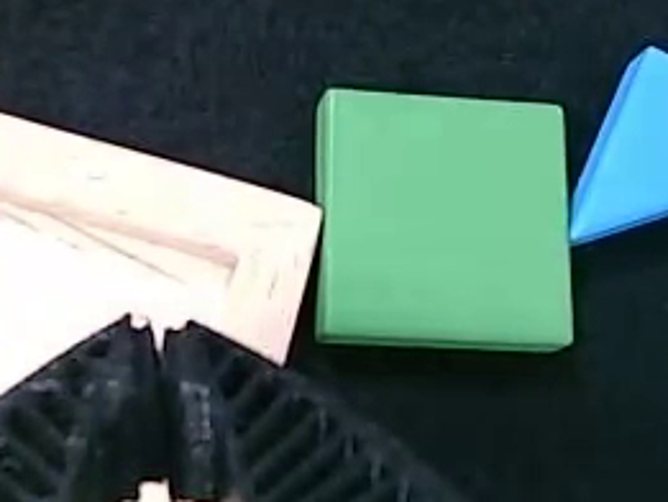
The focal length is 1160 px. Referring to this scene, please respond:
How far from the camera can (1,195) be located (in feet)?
0.521

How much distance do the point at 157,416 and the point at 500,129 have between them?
0.236ft

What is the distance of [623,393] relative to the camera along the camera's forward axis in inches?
6.85

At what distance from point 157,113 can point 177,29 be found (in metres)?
0.014

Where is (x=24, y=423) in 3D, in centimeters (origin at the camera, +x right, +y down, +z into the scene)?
(-3.0, 1.7, 11.1)

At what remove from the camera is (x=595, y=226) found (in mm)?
171

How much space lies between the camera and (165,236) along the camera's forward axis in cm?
16.0

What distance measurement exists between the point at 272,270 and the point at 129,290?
0.021 metres

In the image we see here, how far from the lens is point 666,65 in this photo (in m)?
0.178

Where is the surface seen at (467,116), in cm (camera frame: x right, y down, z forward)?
(1.9, -1.9, 16.9)

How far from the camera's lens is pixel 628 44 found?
0.187m

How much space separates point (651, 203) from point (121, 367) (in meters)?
0.088

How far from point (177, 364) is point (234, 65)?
63 mm

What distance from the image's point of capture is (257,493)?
10.5cm

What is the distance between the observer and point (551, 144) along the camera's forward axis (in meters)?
0.170

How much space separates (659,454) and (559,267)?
0.031 meters

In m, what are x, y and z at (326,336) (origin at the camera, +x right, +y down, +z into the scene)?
(-0.001, 0.012, 0.160)

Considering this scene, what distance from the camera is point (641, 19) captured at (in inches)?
7.41

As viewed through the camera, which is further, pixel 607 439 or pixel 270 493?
pixel 607 439

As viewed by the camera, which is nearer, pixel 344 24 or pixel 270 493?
pixel 270 493
